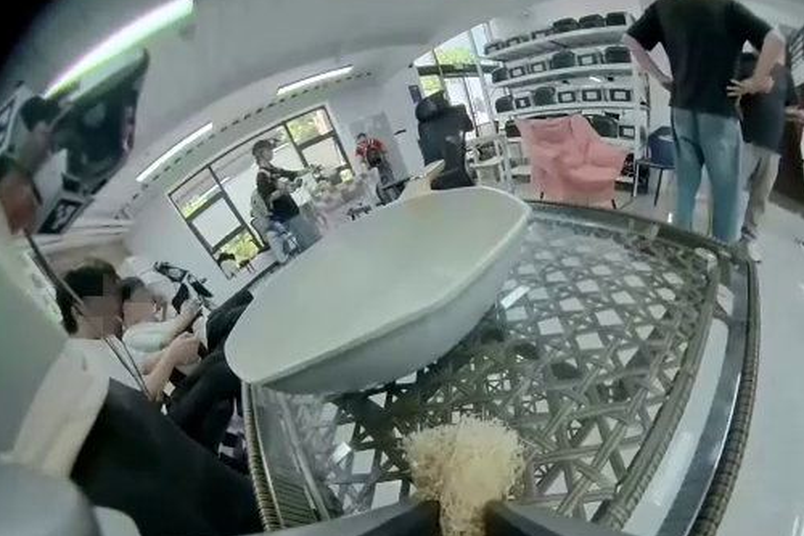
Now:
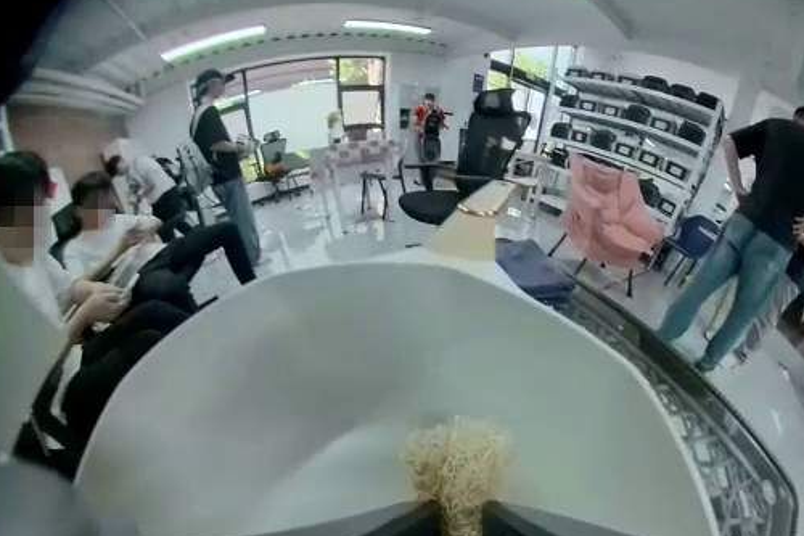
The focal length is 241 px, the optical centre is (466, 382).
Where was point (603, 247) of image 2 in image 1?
[578, 189]
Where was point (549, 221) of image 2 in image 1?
[525, 188]
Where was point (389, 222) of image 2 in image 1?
hidden
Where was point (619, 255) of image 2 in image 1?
[595, 190]
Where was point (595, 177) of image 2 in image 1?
[547, 132]
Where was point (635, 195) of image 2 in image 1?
[589, 132]
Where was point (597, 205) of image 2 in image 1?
[555, 154]
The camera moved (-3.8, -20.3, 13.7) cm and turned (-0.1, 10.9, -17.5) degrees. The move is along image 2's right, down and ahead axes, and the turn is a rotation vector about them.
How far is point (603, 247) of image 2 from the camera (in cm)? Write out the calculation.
Match in image 1: (578, 189)
Lens distortion: too large to triangulate
Estimated depth: about 140.2 cm
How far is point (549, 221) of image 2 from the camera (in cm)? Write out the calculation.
Match in image 1: (525, 188)
Lens distortion: too large to triangulate
Estimated depth: about 275.2 cm
